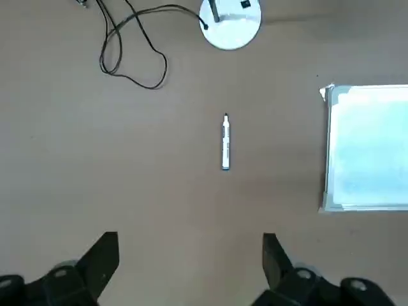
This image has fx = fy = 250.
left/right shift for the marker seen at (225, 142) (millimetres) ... right: 49
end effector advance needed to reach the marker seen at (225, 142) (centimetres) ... 44.5
